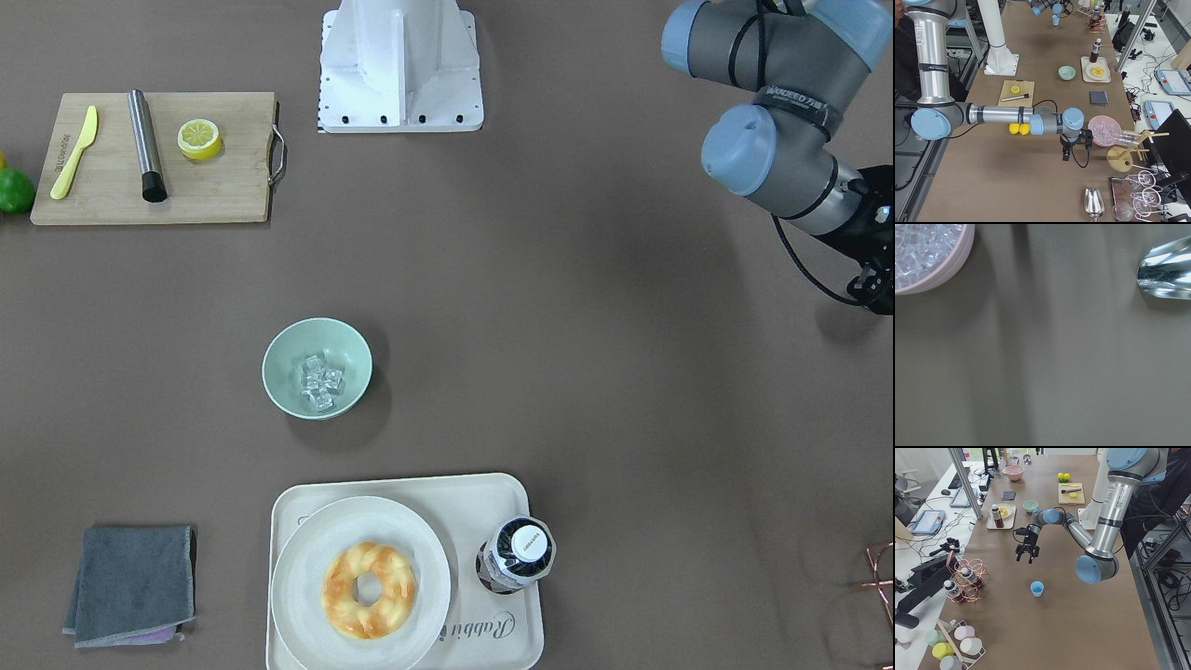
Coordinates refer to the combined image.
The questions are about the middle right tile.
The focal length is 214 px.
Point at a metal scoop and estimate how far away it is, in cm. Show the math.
Pixel: (1167, 270)
Endpoints: (1164, 244), (1164, 297)
Size in pixels = 297 - 244 = 53 px
Real size: about 7.8 cm
Depth = focal length * real size / size in pixels = 214 * 7.8 / 53 = 31.5 cm
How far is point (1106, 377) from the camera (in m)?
0.321
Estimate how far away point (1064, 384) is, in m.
0.323
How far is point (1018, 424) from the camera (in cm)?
32.3
